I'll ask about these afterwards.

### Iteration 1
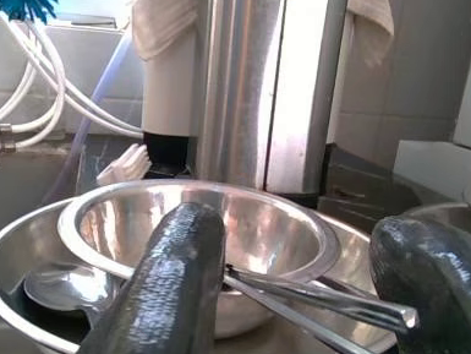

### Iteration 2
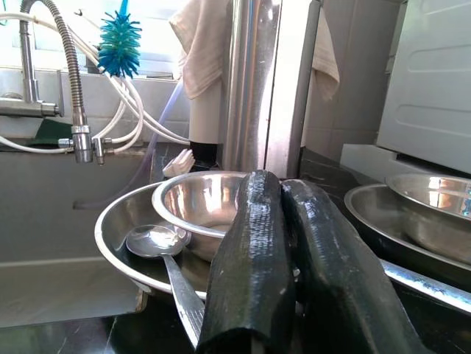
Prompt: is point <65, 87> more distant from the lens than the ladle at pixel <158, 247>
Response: Yep

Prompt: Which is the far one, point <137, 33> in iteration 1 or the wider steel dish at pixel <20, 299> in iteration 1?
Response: Point <137, 33> in iteration 1

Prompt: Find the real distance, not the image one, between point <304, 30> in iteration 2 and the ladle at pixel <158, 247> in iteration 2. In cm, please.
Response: 31.0 centimeters

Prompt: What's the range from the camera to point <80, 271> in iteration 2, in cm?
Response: 54.9 centimeters

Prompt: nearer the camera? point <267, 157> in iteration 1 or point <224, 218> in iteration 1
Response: Point <224, 218> in iteration 1

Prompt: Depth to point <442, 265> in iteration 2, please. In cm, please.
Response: 20.4 centimeters

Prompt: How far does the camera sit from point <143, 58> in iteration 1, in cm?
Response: 46.7 centimeters

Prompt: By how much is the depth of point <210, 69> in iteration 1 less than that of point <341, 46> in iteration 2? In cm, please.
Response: 26.8 centimeters

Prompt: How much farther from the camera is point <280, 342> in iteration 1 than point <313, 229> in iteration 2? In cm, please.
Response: 14.1 centimeters

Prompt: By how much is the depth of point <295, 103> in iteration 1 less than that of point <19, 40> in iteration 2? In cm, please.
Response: 9.3 centimeters

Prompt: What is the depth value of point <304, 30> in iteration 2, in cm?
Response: 36.2 centimeters

